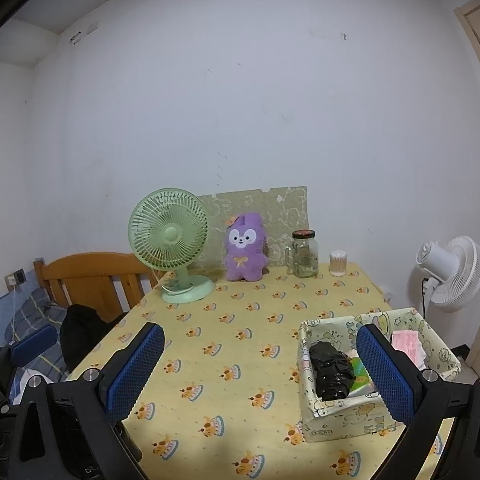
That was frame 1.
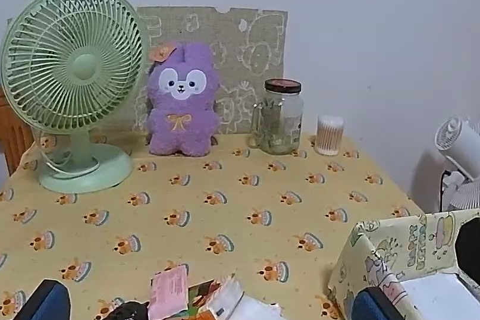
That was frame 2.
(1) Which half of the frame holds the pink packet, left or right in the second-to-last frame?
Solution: Right
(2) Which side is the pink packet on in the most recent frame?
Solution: Left
